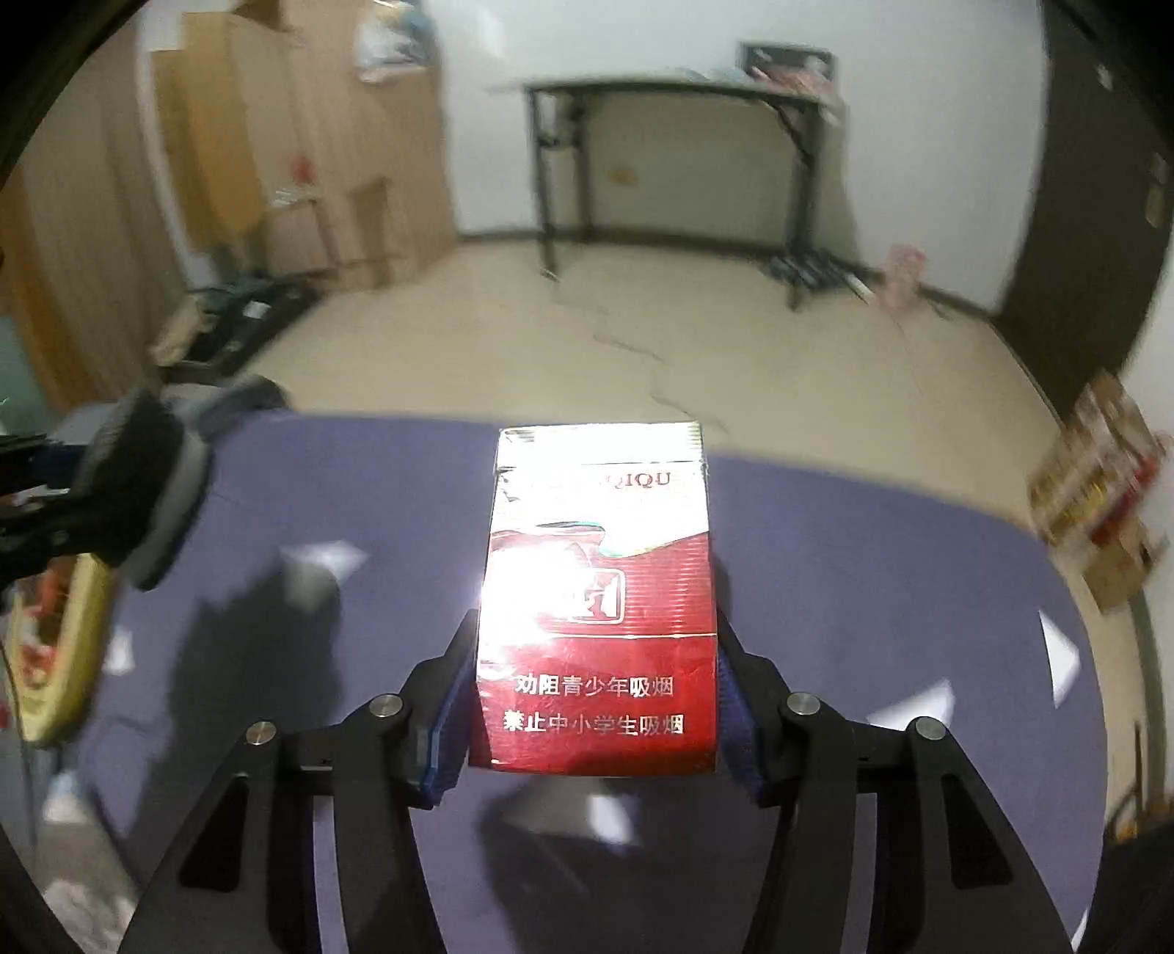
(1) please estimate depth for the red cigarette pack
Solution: 97 mm
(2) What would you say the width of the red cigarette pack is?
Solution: 53 mm
